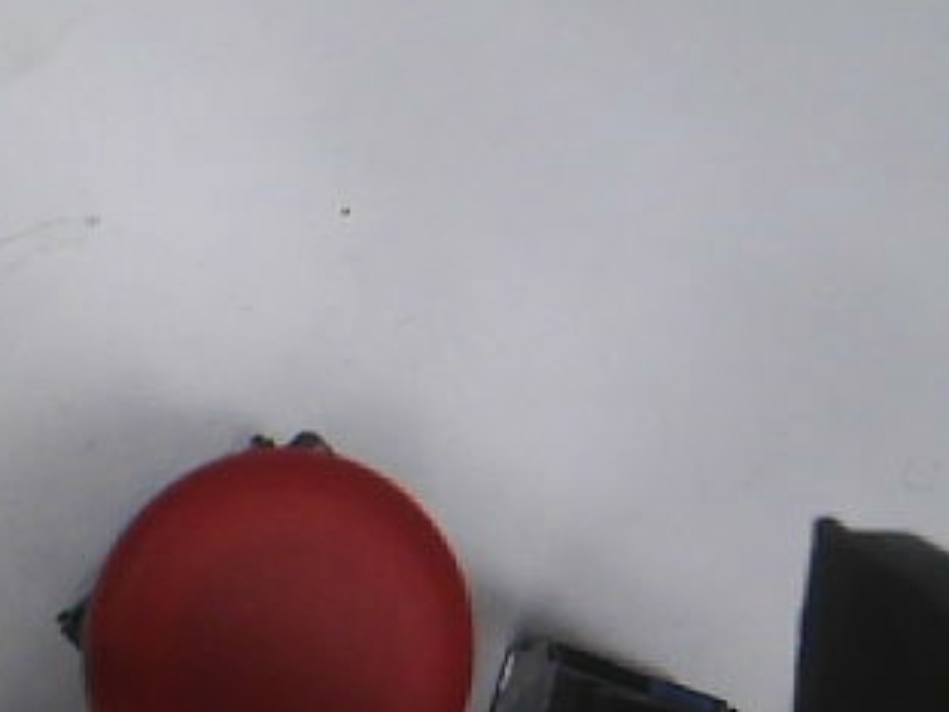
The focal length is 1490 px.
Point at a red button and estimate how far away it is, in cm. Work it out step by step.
Pixel: (278, 616)
Endpoints: (86, 649), (469, 649)
Span in pixels = 469 - 86 = 383 px
Physical span ≈ 3.8 cm
Depth = focal length × physical span / span in pixels = 1490 × 3.8 / 383 = 14.8 cm
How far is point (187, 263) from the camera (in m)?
0.225
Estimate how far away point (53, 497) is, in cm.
21.8
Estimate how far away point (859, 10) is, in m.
0.249
